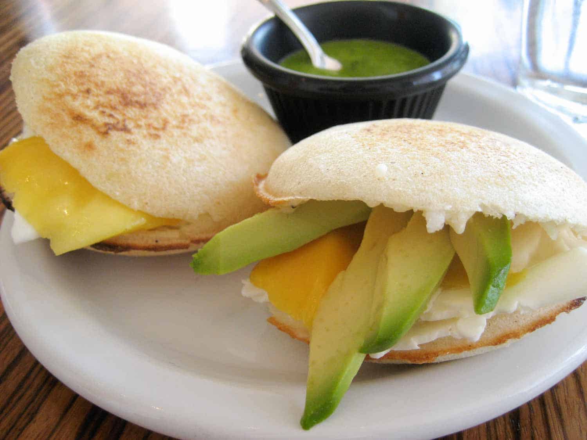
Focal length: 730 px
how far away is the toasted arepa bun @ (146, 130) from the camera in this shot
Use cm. Maybe 24.4 cm.
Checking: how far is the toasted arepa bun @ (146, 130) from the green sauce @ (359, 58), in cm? About 11.1 cm apart.
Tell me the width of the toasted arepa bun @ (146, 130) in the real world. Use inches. Around 3.8 in, I'd say.
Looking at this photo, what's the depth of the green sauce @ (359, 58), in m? 0.314 m or so.
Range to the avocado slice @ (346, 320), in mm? Somewhere near 197 mm.
